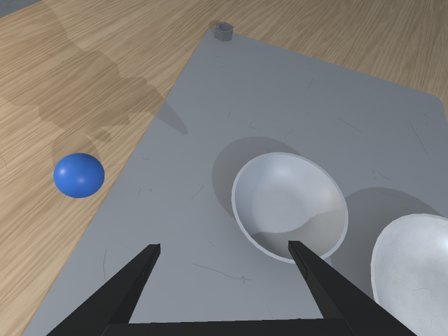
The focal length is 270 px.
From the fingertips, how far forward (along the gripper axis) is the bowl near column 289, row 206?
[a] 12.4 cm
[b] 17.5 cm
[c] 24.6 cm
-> a
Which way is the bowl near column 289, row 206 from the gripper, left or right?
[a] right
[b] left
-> a
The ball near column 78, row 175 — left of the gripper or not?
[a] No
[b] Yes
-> b
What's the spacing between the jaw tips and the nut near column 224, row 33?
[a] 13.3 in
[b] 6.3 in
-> a
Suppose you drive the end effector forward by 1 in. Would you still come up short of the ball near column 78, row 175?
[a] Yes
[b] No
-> a
